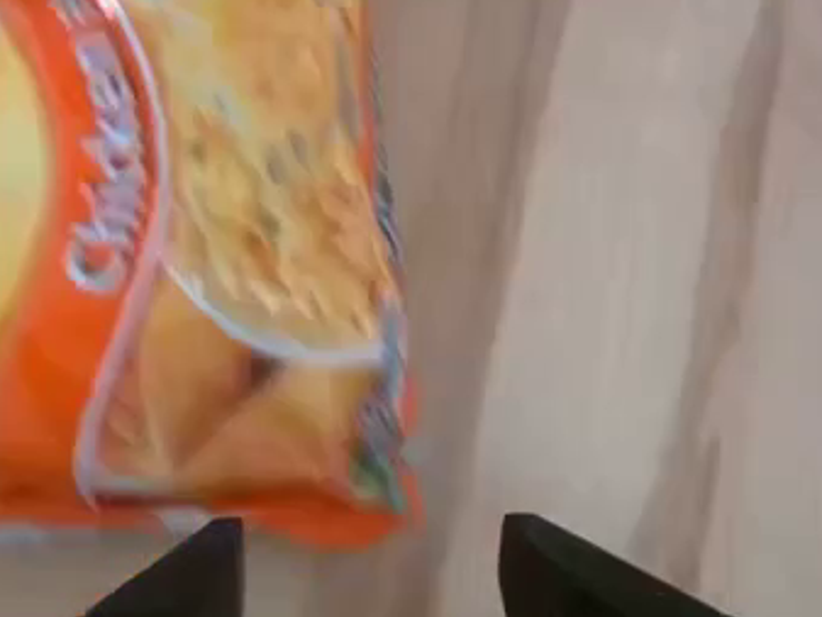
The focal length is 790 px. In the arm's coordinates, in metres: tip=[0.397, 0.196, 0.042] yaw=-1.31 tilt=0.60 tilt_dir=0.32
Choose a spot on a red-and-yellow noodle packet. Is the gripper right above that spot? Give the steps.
Red-and-yellow noodle packet: at (98, 318)
Spot straight below the gripper: (360, 563)
Offset right in the image ≈ -0.040 m
Offset up in the image ≈ 0.036 m
Image right, in the arm's axes = (cos(yaw), sin(yaw)) = (cos(-1.31), sin(-1.31)) = (0.258, -0.966)
Image up, in the arm's axes = (-sin(yaw), cos(yaw)) = (0.966, 0.258)
Move = offset right * image right + offset up * image up = -0.040 * (0.258, -0.966) + 0.036 * (0.966, 0.258) = (0.024, 0.048) m
Target = tip + move = (0.397, 0.196) + (0.024, 0.048) = (0.421, 0.244) m
Distance to move = sqrt(0.024^2 + 0.048^2) = 0.054 m
Lined up (within 0.02 m)? 0.054 >= 0.02, so no
